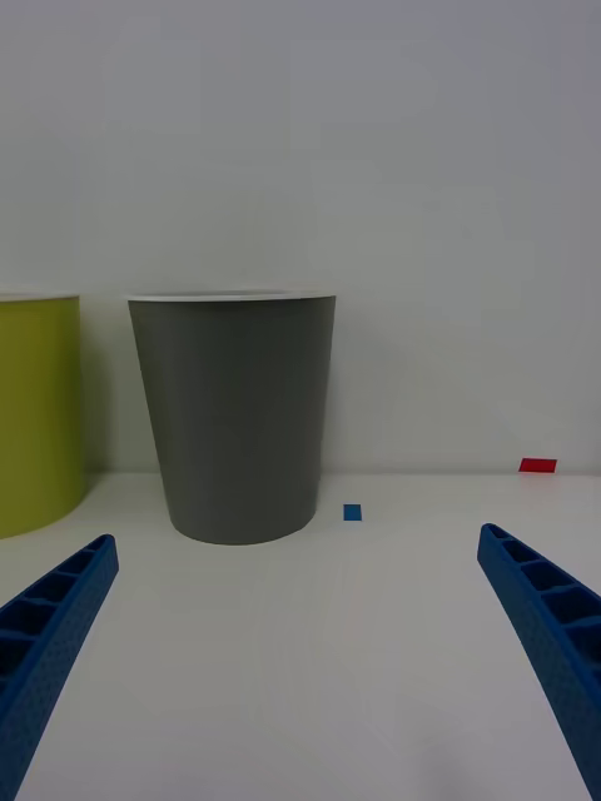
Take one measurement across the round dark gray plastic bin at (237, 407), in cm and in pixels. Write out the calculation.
Actual size ≈ 16.0 cm
Opposite edges: (150, 418), (322, 418)
Size in the image = 322 − 150 = 172 px
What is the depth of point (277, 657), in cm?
32.3
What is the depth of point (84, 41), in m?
0.49
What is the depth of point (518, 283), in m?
0.55
